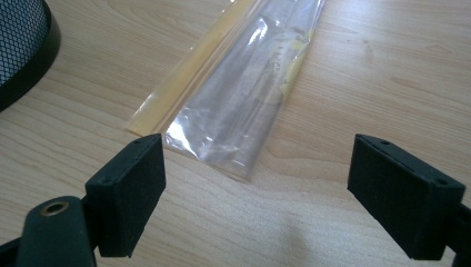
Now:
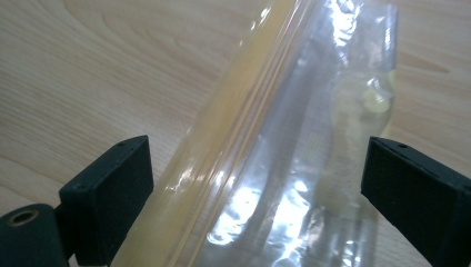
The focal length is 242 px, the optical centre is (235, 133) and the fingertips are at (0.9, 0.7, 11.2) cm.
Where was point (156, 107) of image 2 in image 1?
[161, 53]
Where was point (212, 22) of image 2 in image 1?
[199, 9]
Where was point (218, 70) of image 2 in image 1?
[200, 34]
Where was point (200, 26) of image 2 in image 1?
[191, 11]
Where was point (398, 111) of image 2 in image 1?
[310, 52]
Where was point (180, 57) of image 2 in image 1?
[177, 28]
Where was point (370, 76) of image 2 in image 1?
[297, 33]
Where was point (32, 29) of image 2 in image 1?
[89, 16]
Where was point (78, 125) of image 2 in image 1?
[116, 61]
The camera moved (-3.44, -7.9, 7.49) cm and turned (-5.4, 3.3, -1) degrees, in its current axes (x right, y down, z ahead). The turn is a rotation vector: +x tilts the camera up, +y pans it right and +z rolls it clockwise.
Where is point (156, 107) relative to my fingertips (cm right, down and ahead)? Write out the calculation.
Match in image 1: (161, 53)
Lens distortion: small
Corrected for the turn = (161, 53) rotated by (5.4, -3.3, 1) degrees = (144, 23)
Parallax in y = 23 − 107 = -84 px
Pixels from centre = 23 − 133 = -110 px
Depth = (focal length × move down − pixels from centre × move ahead) ÷ parallax = (242 × (-7.9) − (-110) × 7.49) ÷ (-84) = (-1911.8 − (-823.9)) ÷ (-84) = -1087.9 ÷ (-84) = 13.0 cm
Right of the camera = (x − centre x) × depth ÷ focal length = (156 − 235) × 13.0 ÷ 242 = -4.2 cm
Down from the camera = (y − centre y) × depth ÷ focal length = (107 − 133) × 13.0 ÷ 242 = -1.4 cm
Offset = (right, down, depth) − fingertips = (-4.2, -1.4, 13.0) − (0.9, 0.7, 11.2) = (-5.1, -2.1, 1.8) cm
If I closed now, would that point be between the fingertips? no
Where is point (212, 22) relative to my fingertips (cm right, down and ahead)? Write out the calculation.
Match in image 1: (199, 9)
Lens distortion: small
Corrected for the turn = (199, 9) rotated by (5.4, -3.3, 1) degrees = (185, -24)
Parallax in y = -24 − 22 = -46 px
Pixels from centre = -24 − 133 = -157 px
Depth = (focal length × move down − pixels from centre × move ahead) ÷ parallax = (242 × (-7.9) − (-157) × 7.49) ÷ (-46) = (-1911.8 − (-1175.93)) ÷ (-46) = -735.87 ÷ (-46) = 16.0 cm
Right of the camera = (x − centre x) × depth ÷ focal length = (212 − 235) × 16.0 ÷ 242 = -1.5 cm
Down from the camera = (y − centre y) × depth ÷ focal length = (22 − 133) × 16.0 ÷ 242 = -7.3 cm
Offset = (right, down, depth) − fingertips = (-1.5, -7.3, 16.0) − (0.9, 0.7, 11.2) = (-2.4, -8.0, 4.8) cm
If I closed now, would that point be between the fingertips? no
